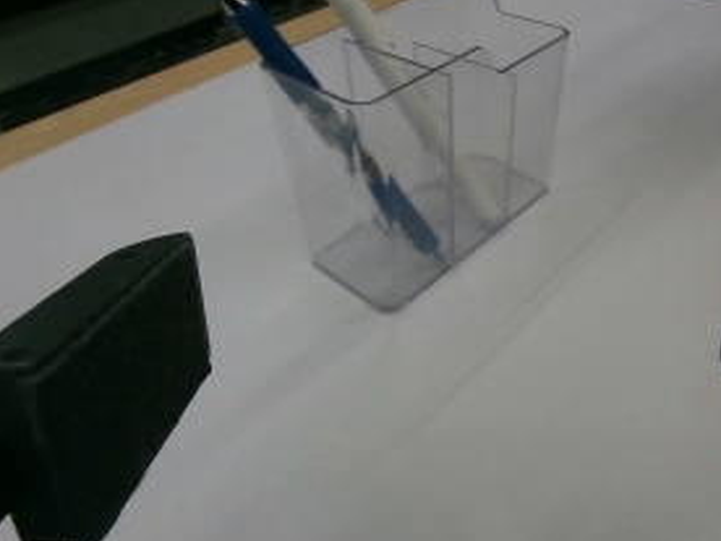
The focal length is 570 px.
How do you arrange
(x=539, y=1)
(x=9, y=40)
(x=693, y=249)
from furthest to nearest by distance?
1. (x=9, y=40)
2. (x=539, y=1)
3. (x=693, y=249)

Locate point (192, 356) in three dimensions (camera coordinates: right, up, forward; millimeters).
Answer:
(-24, -12, 84)

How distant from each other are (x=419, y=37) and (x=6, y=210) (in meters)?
0.265

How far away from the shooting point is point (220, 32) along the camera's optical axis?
2056 millimetres

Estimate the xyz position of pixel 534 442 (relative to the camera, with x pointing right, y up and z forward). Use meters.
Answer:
(0.064, -0.064, 0.202)

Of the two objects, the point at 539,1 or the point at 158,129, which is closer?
the point at 158,129

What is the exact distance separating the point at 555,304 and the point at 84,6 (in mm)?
1772

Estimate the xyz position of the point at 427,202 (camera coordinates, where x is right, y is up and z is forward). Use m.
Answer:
(0.028, 0.028, 0.233)

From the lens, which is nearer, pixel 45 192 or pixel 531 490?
pixel 531 490

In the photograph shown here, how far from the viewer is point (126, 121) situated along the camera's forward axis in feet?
1.402

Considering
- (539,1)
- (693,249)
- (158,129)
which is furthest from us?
(539,1)

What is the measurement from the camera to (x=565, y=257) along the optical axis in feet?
0.881

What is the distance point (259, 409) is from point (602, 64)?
1.155 feet

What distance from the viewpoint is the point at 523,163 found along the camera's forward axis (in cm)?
27.1

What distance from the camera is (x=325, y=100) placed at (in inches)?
7.81

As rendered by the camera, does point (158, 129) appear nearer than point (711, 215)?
No

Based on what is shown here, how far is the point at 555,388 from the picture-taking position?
217 millimetres

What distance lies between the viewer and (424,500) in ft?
0.634

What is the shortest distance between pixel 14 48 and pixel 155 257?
1.803 m

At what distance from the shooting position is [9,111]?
5.374ft

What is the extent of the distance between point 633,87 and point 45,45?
1660 millimetres

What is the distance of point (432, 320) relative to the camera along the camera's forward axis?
25.2cm

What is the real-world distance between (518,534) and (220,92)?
37.8cm
